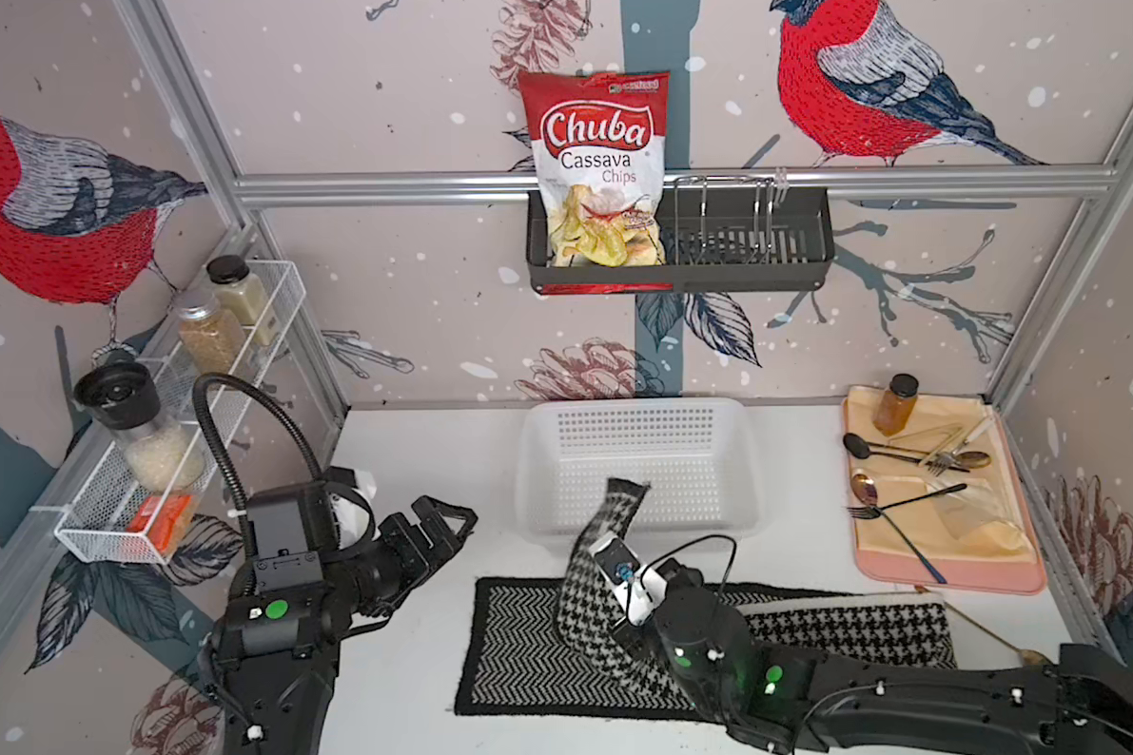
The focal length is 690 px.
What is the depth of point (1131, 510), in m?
0.960
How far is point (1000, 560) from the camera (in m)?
1.014
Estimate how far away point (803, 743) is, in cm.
57.7
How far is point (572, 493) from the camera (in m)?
1.111
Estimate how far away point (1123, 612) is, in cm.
97.1
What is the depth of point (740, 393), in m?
1.271
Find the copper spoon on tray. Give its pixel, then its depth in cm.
(862, 486), 108.9 cm
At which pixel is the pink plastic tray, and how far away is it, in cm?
(950, 507), 107.9 cm
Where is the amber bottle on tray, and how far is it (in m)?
(893, 410), 1.146 m
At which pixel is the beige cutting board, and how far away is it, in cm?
(947, 482), 110.9 cm
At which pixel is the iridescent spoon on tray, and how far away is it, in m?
(966, 456), 1.137 m
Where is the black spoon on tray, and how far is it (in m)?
(856, 444), 1.153 m
